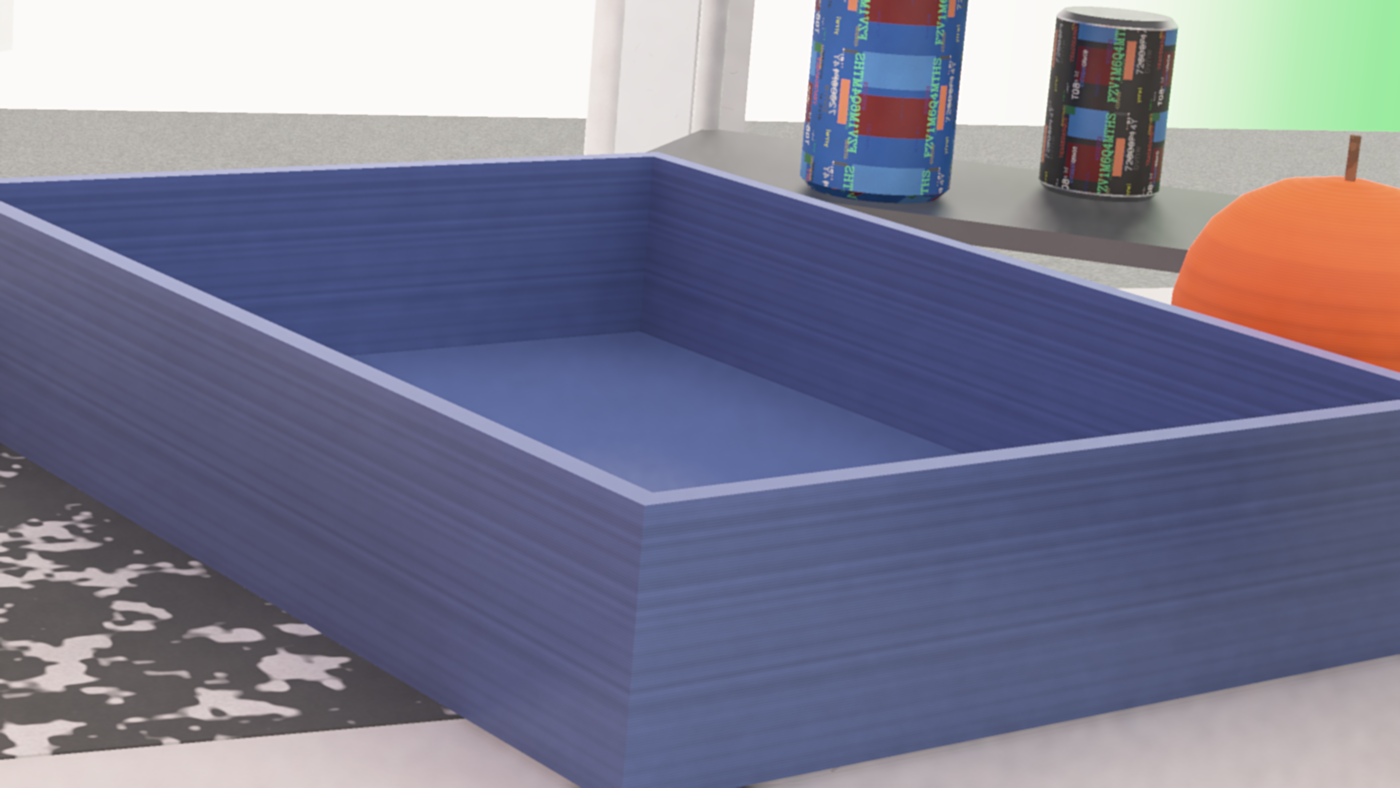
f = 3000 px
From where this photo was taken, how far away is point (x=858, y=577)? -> 465 mm
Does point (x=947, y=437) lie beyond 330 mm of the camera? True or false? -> True
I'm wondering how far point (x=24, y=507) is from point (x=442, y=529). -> 127 mm
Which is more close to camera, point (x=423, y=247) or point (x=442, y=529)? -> Point (x=442, y=529)
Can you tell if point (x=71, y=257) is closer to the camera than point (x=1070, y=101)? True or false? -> True
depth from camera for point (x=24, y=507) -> 572 mm
